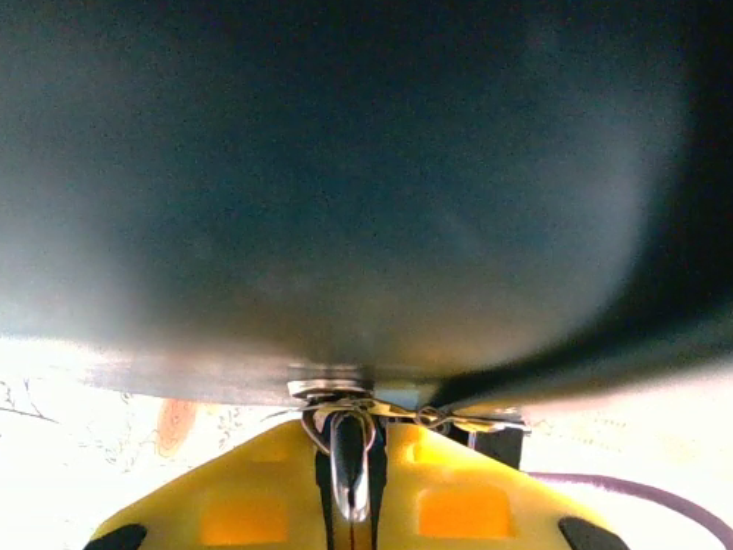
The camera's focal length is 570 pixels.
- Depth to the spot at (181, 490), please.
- Around 72mm.
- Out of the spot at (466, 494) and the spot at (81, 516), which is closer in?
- The spot at (466, 494).
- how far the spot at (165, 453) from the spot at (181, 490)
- Around 155mm.
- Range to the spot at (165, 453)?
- Around 212mm.
